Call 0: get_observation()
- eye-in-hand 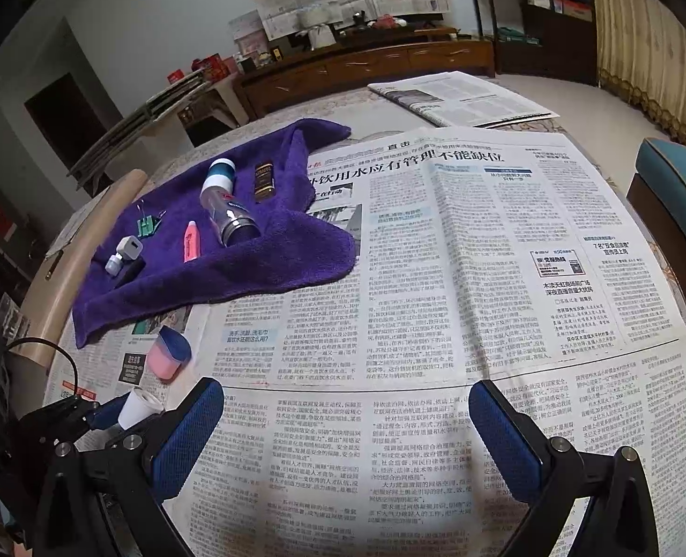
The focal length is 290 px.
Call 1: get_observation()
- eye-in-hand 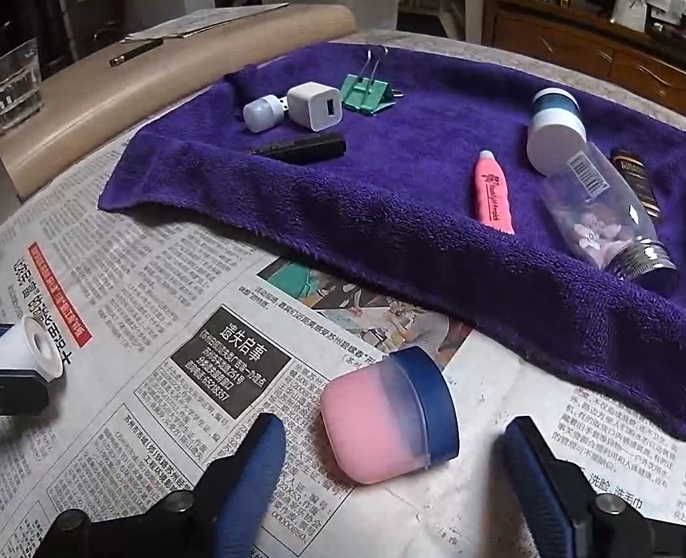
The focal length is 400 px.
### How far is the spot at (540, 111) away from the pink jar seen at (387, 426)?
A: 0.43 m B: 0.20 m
B

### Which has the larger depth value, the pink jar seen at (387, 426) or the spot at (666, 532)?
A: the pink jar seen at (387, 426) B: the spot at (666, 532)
A

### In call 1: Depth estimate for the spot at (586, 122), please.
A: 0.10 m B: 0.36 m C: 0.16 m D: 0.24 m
D

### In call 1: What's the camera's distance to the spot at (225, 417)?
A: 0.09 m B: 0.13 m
B

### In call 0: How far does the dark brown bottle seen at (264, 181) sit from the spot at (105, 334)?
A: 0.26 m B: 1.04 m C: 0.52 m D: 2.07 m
A

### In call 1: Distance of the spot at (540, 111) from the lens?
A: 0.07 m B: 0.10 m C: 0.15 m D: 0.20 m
D

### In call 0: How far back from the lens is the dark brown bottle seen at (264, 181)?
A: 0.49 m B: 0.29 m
B

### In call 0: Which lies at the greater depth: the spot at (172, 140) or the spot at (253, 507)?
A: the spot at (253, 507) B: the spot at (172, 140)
B

